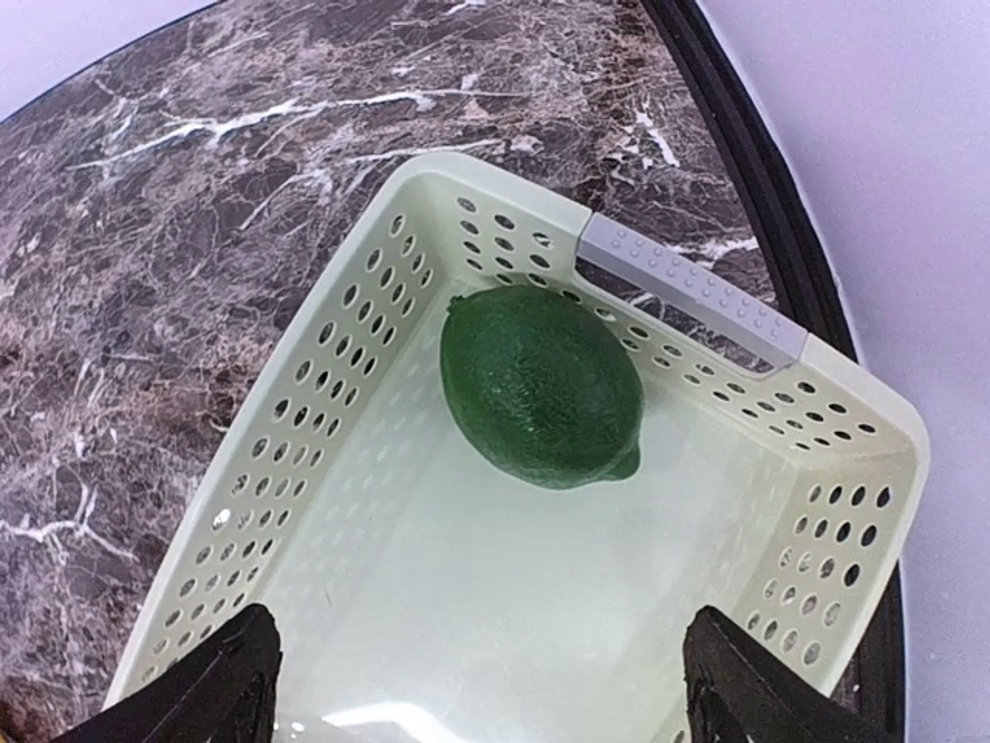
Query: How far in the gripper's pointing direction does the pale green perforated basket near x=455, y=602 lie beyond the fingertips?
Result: 8.9 cm.
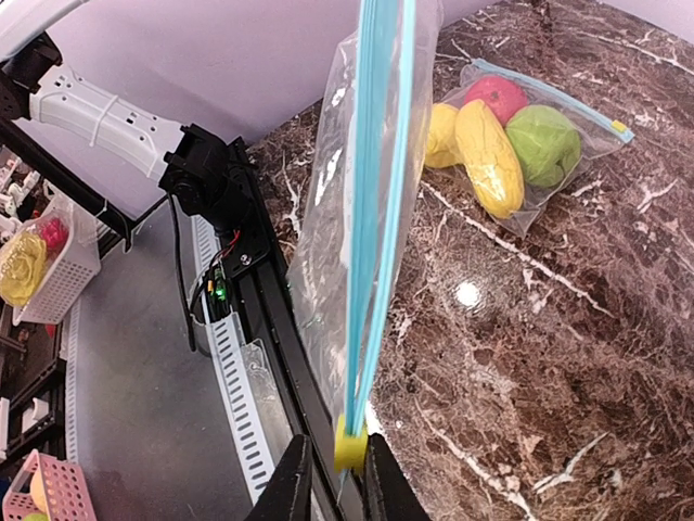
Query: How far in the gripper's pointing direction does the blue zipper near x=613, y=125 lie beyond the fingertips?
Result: 24.2 cm.
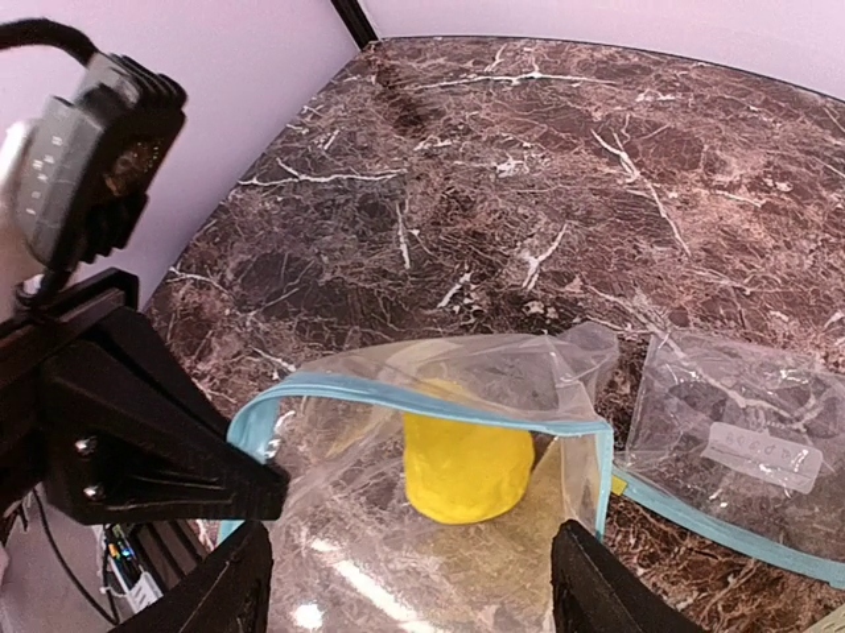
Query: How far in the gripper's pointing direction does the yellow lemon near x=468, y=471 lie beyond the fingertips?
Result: 9.3 cm.
